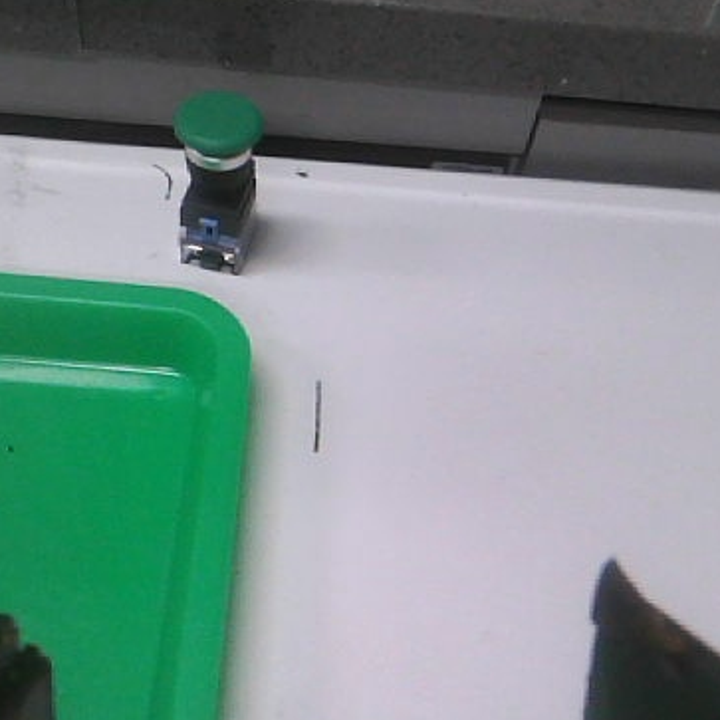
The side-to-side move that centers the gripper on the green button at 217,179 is 3.9 centimetres left.
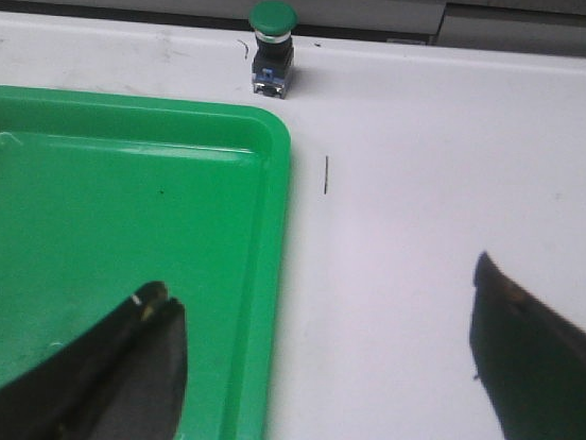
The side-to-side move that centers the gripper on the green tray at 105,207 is 15.8 centimetres left.
